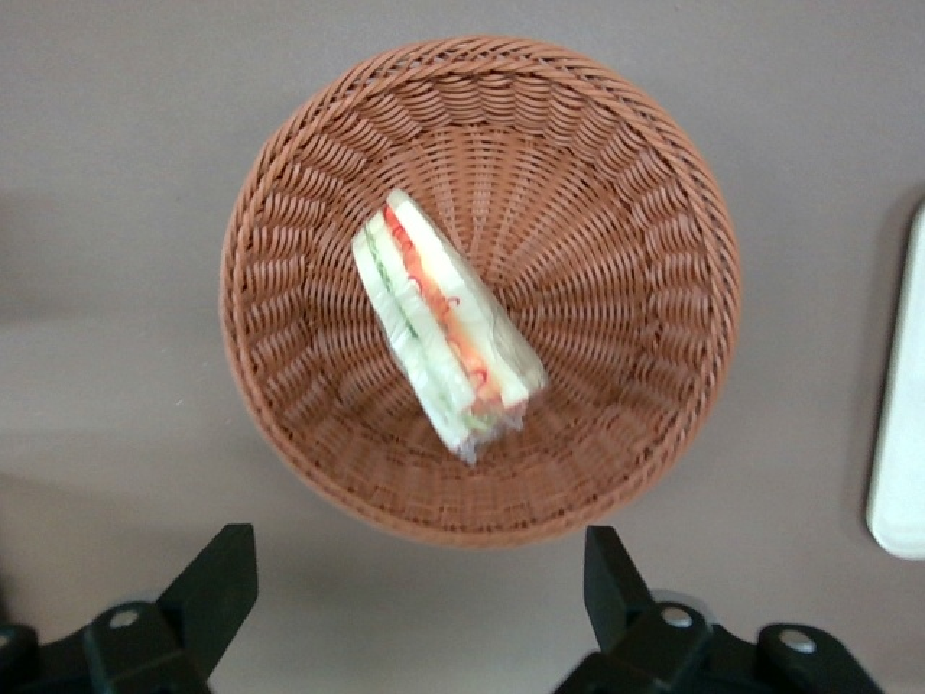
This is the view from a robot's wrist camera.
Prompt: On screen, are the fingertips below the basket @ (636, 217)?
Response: Yes.

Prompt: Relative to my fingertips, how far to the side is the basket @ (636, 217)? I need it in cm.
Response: Compared with the fingertips, the basket @ (636, 217) sits off to the side by 11.6 centimetres right.

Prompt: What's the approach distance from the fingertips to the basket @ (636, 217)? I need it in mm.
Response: Measured along the approach axis, the fingertips are short of the basket @ (636, 217) by 195 millimetres.

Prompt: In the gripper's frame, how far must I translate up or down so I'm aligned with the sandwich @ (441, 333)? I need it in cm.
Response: The gripper's vertical error to the sandwich @ (441, 333), expressed in its own frame, is 4.3 centimetres up.

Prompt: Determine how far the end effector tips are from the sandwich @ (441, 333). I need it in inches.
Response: Straight-line range from the fingertips to the sandwich @ (441, 333): 5.0 inches.

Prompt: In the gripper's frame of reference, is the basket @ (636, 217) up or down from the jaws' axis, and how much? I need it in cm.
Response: In gripper coordinates, the vertical correction needed to align with the basket @ (636, 217) is 10.4 centimetres up.

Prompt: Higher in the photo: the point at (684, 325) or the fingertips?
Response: In the photo, the point at (684, 325) appears higher than the fingertips.

